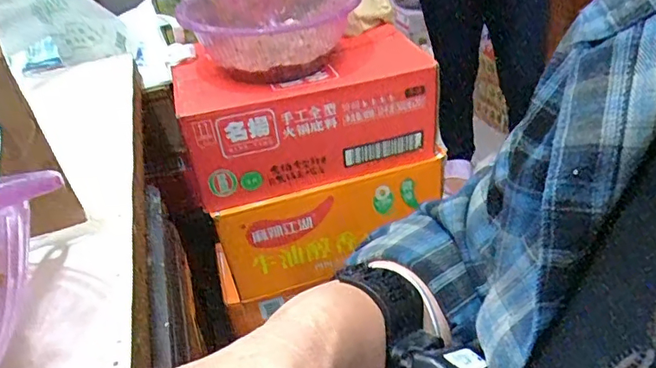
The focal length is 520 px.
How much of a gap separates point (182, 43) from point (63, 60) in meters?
0.250

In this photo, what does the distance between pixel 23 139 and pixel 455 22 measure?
1.119 m

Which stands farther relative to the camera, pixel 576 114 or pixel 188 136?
pixel 188 136

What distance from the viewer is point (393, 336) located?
23.7cm

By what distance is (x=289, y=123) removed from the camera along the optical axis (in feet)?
2.690

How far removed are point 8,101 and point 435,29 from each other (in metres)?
1.051

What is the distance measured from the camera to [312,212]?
0.934 m

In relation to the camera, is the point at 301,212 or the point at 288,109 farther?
the point at 301,212

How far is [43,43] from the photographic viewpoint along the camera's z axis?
1018mm

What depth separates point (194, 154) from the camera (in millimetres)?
838

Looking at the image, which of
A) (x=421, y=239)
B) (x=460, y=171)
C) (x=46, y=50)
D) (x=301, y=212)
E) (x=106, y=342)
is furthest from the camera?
(x=460, y=171)

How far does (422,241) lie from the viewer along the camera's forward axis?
11.84 inches

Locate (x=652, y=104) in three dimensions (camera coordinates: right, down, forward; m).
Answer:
(0.113, -0.028, 0.180)

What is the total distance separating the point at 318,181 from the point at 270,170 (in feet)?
0.298

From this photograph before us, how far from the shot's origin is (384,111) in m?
0.847

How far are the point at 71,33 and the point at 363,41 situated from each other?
0.533 m

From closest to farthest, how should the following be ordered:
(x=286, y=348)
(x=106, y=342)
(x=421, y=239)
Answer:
(x=286, y=348)
(x=421, y=239)
(x=106, y=342)

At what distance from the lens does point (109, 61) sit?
963 mm

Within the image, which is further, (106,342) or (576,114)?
(106,342)

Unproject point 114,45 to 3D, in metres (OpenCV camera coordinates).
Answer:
(-0.412, -0.268, 1.001)

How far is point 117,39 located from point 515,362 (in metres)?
0.969

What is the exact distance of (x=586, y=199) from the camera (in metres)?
0.189

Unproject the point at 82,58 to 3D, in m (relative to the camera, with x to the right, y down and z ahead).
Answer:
(-0.485, -0.249, 1.027)
